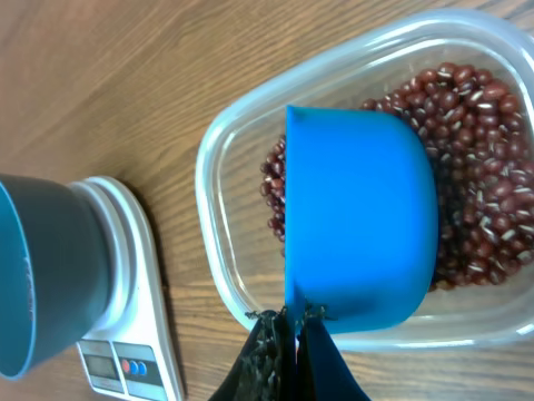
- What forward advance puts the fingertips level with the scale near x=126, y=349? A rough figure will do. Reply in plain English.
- Along where the gripper points, the separation between its tips and the scale near x=126, y=349 is 17 centimetres.
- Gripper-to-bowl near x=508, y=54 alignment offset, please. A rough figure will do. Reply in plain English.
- Lining the jaws up with the bowl near x=508, y=54 requires a translation of 6 centimetres to the right and 7 centimetres up.
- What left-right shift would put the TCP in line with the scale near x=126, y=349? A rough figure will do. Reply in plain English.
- Seen from the wrist camera, the scale near x=126, y=349 is offset from the fingertips by 16 centimetres to the left.
